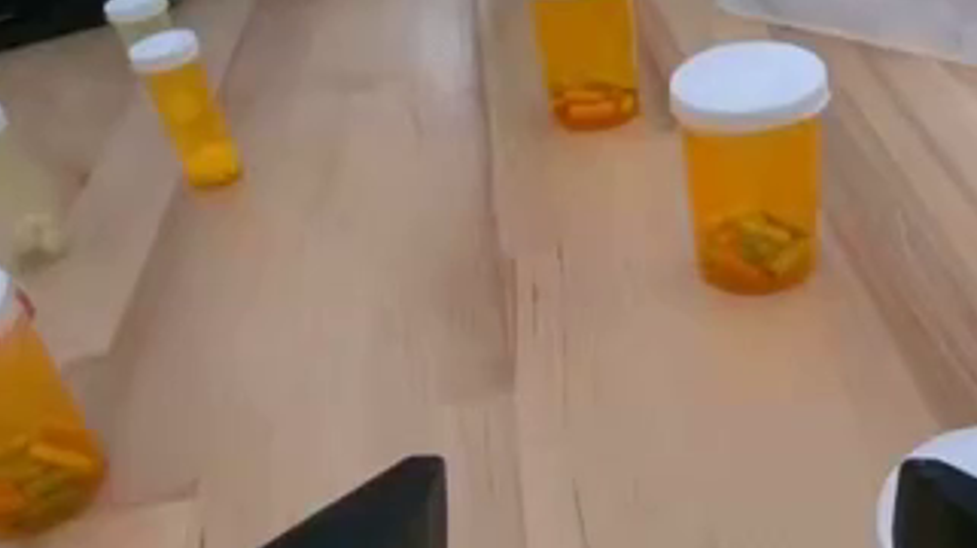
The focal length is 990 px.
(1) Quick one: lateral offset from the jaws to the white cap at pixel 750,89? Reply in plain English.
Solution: The left/right displacement of the white cap at pixel 750,89 relative to the tool tip is 3.3 cm to the right.
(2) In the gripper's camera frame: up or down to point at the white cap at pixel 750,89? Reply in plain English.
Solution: Seen from the hand camera, aiming at the white cap at pixel 750,89 calls for a shift up.
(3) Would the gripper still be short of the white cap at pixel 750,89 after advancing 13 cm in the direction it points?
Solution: yes
